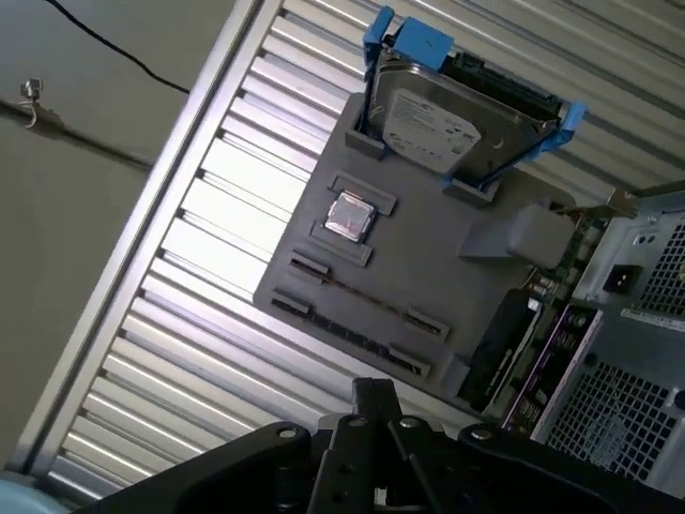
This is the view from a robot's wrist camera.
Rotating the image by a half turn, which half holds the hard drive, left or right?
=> Left
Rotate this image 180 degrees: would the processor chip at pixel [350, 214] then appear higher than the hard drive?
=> Yes
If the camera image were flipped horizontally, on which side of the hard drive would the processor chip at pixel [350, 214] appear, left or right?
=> Right
